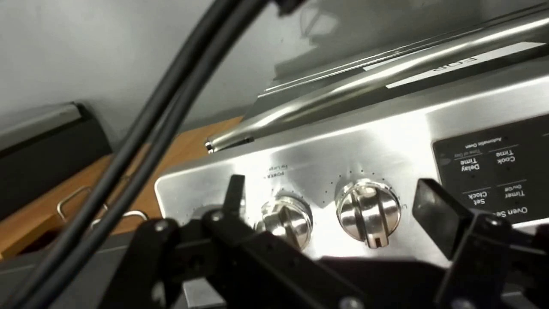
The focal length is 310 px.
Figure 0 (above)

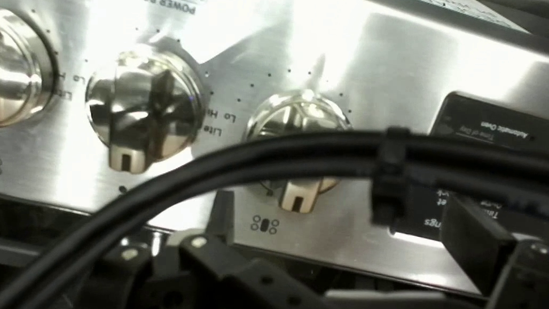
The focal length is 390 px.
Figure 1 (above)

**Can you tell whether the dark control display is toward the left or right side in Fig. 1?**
Right.

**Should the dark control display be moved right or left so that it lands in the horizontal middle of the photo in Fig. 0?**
Left.

